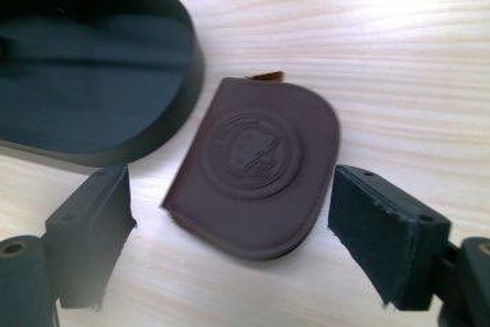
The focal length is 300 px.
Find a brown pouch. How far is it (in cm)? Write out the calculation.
Location: (247, 192)
Endpoints: (221, 248), (299, 88)
Apparent size = sqrt((299 - 221)^2 + (248 - 88)^2) = 178 px
Actual size: about 10.6 cm
Depth = focal length * actual size / apparent size = 300 * 10.6 / 178 = 17.9 cm
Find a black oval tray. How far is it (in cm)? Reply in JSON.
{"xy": [85, 97], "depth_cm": 25.3}
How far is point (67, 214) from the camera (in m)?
0.070
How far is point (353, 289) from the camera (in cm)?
16.0
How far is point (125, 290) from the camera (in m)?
0.190
